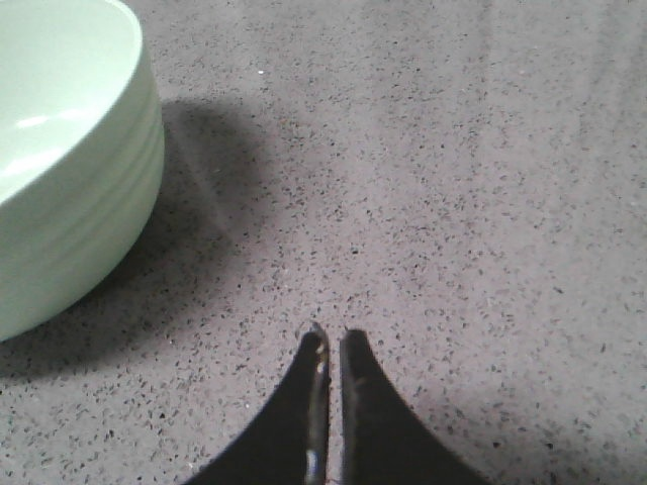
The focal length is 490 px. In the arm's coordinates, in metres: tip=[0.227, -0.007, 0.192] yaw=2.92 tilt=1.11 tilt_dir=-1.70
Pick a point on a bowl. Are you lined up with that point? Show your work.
Bowl: pixel (75, 105)
Spot straight below the gripper: (374, 471)
Error right in the picture ≈ -0.150 m
Error up in the picture ≈ 0.197 m
Picture right, in the arm's axes = (cos(yaw), sin(yaw)) = (cos(2.92), sin(2.92)) = (-0.976, 0.220)
Picture up, in the arm's axes = (-sin(yaw), cos(yaw)) = (-0.220, -0.976)
Move = error right × picture right + error up × picture up = -0.150 × (-0.976, 0.220) + 0.197 × (-0.220, -0.976) = (0.103, -0.225) m
Goal = tip + move = (0.227, -0.007) + (0.103, -0.225) = (0.330, -0.232) m
Distance to move = √(0.103² + (-0.225)²) = 0.247 m
Lined up (within 0.02 m)? 0.247 ≥ 0.02, so no
